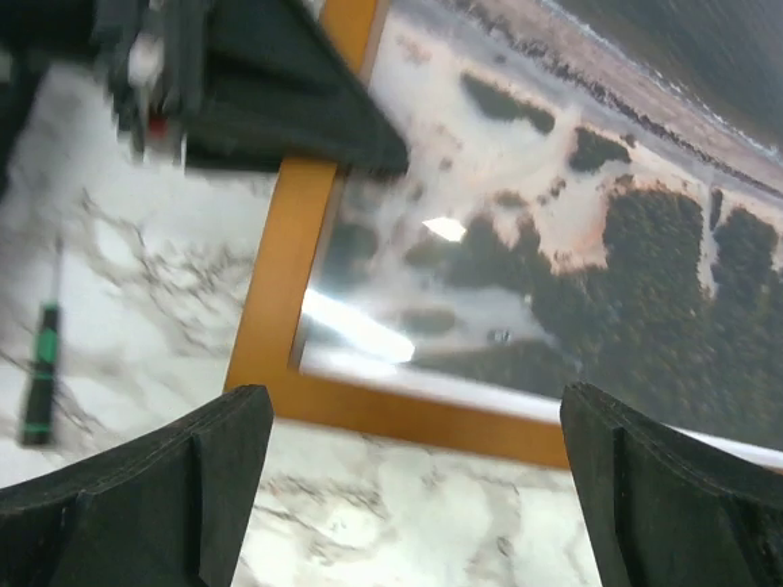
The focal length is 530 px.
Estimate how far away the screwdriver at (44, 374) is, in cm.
37.0
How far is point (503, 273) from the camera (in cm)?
23.2
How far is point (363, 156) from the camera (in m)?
0.20
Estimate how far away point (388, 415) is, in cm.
20.0
